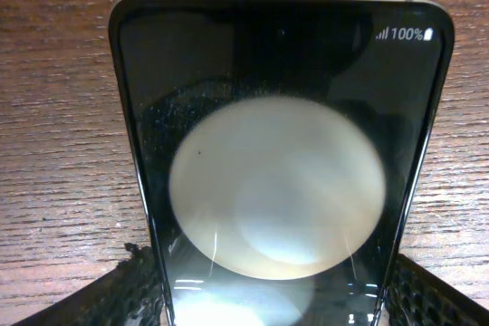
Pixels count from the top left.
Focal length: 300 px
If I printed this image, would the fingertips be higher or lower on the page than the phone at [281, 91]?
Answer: lower
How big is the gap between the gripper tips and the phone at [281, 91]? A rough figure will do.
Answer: approximately 2 inches
